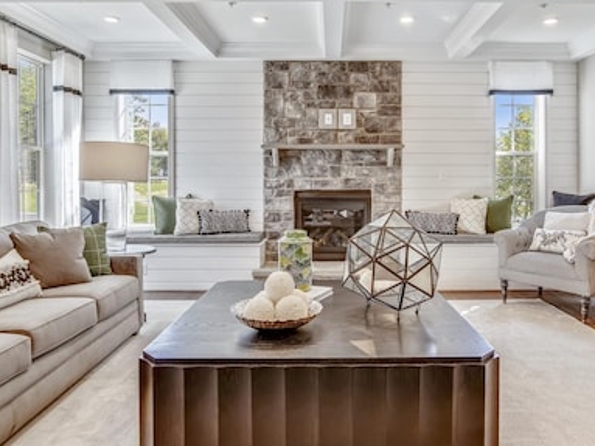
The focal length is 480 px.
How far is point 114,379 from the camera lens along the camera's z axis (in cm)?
296

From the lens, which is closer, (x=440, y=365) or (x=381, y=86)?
(x=440, y=365)

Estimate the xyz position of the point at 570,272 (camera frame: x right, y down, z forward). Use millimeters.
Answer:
(2387, 430, 4041)

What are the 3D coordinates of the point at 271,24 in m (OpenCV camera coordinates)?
(-0.25, -1.97, 4.66)

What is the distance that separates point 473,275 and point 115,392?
379cm

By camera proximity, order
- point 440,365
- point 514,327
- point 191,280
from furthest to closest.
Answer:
point 191,280, point 514,327, point 440,365

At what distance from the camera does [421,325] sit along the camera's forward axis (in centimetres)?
220

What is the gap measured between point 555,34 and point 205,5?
368 centimetres

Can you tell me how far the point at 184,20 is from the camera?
13.8 ft

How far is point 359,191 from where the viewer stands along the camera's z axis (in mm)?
5723

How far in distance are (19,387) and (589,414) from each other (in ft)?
8.95

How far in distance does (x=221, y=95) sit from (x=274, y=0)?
7.44 feet

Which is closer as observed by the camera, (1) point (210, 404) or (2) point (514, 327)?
(1) point (210, 404)

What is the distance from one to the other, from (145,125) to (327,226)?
2493 mm

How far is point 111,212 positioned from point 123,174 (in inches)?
71.4

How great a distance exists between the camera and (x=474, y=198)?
217 inches

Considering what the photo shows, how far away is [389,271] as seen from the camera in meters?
2.27

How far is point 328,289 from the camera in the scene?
9.47 feet

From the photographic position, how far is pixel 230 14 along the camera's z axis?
4459 mm

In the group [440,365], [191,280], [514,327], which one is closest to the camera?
[440,365]

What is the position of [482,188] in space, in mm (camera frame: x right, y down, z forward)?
(2237, -417, 5616)

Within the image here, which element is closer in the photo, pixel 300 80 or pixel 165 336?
pixel 165 336

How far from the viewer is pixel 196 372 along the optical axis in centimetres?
185
